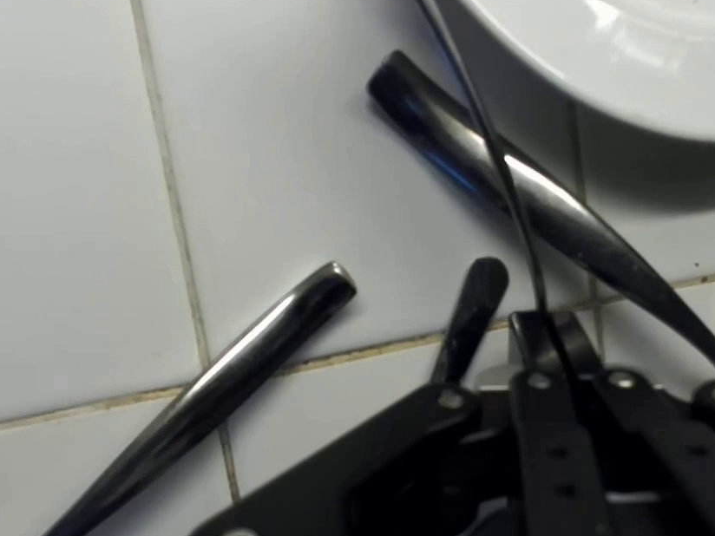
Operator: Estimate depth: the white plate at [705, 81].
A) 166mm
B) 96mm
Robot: A) 166mm
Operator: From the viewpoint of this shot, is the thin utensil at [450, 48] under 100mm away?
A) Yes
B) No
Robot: B) No
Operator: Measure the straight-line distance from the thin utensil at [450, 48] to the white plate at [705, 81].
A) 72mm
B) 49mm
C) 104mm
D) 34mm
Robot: A) 72mm
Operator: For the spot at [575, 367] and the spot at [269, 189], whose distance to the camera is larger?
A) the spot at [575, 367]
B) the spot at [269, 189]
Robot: B) the spot at [269, 189]
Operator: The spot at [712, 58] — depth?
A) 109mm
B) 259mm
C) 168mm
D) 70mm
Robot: C) 168mm
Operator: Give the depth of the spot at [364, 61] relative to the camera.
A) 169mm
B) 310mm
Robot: A) 169mm
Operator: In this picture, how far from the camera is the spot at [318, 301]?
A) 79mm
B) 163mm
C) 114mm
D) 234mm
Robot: B) 163mm
